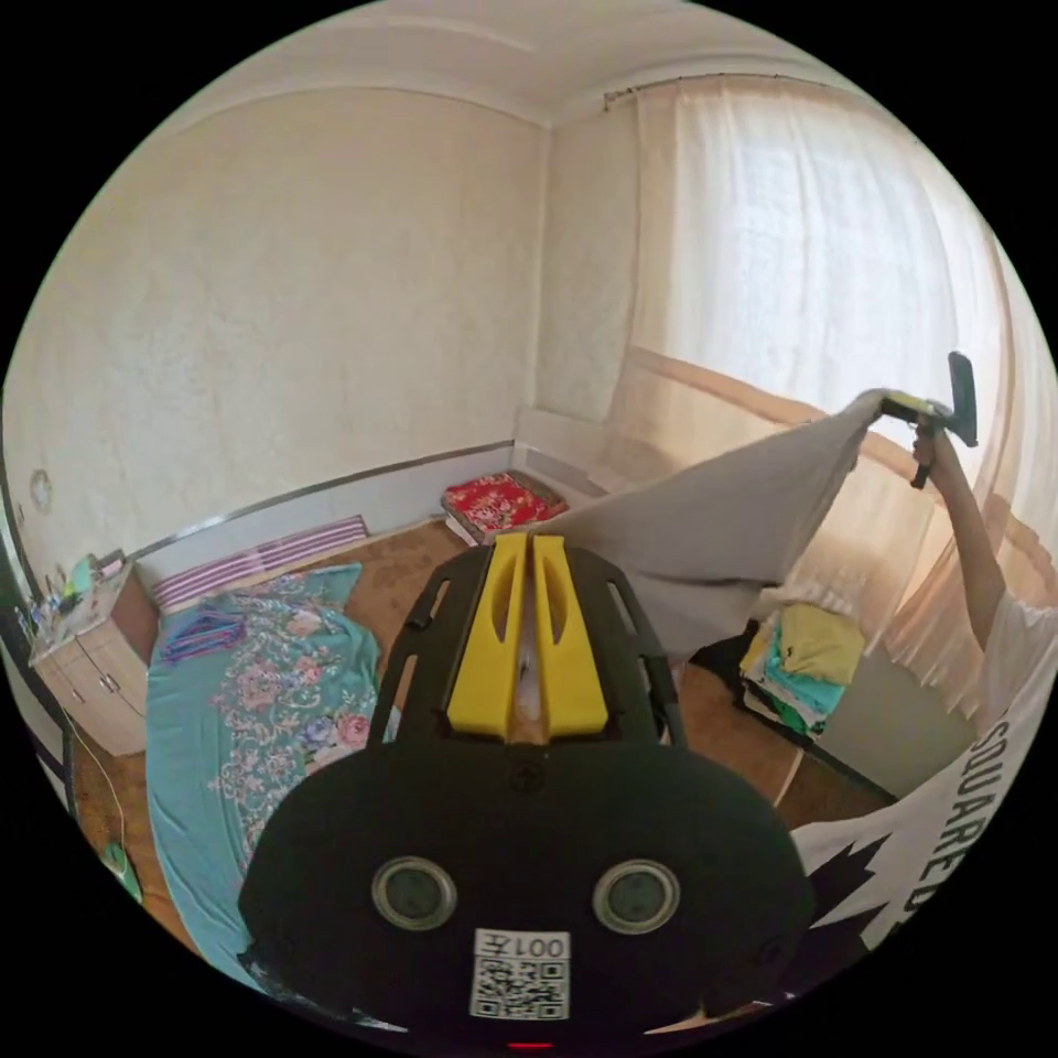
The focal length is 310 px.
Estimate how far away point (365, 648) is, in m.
1.081
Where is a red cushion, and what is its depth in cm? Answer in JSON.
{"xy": [501, 501], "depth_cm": 177.5}
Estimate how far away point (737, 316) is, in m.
0.846
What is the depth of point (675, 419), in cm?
122.3
